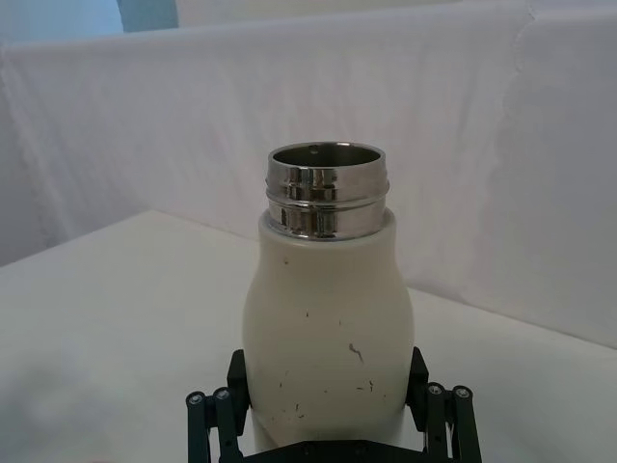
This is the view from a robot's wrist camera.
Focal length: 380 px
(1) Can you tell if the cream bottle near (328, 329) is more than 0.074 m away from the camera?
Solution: yep
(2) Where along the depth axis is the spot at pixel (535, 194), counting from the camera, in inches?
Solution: It's 13.6 in away.
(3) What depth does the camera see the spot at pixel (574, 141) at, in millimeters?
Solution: Depth: 312 mm.
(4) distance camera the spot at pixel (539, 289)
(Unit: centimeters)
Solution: Close to 37.9 cm.
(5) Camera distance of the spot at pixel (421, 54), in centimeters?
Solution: 35.1 cm or so.
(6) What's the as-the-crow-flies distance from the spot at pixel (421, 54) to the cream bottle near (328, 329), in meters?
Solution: They're about 0.317 m apart.
